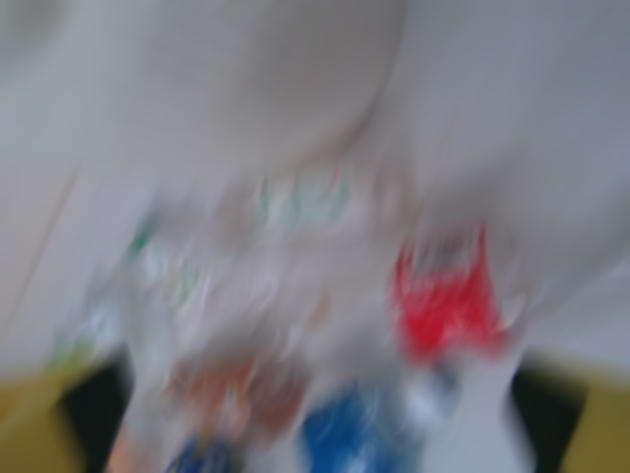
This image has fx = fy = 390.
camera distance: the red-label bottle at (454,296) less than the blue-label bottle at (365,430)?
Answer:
yes
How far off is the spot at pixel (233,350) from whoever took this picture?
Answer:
35.9 centimetres
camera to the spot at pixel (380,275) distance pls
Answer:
25.8 centimetres
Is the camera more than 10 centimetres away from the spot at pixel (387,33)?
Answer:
yes
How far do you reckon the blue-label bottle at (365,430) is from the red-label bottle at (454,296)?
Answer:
9.6 centimetres
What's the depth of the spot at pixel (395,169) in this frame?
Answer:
26.0 centimetres
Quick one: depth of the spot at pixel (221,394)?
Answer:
27.7 centimetres
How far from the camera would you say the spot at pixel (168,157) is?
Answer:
21.2 centimetres
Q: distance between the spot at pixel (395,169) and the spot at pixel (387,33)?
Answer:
8.5 centimetres
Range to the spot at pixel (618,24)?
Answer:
19.1 centimetres
